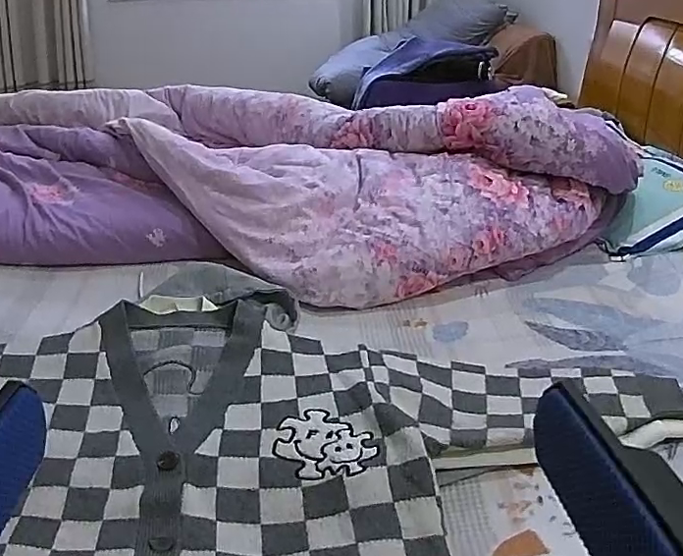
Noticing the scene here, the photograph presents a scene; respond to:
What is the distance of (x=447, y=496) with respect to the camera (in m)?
0.621

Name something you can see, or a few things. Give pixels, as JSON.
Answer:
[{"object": "grey-and-white checkered knit cardigan", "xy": [209, 522]}]

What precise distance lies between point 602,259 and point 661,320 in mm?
216

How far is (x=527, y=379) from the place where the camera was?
79.5 centimetres

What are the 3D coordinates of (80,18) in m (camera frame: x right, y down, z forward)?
(-1.352, -1.352, 2.777)

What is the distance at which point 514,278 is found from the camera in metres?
1.071

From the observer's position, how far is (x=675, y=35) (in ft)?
4.554

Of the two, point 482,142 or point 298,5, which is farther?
point 298,5

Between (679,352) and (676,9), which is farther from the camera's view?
(676,9)

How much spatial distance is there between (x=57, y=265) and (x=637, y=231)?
113.8 centimetres

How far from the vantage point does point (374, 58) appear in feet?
8.097

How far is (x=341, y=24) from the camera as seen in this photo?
10.128ft

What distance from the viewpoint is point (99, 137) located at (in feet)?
4.126

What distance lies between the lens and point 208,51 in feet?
10.007

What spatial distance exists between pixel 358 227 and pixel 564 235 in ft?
1.296

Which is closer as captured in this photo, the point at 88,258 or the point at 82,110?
the point at 88,258

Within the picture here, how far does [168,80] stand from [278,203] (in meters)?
2.379

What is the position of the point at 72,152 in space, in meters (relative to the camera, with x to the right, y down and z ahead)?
(-0.606, -0.278, 1.262)
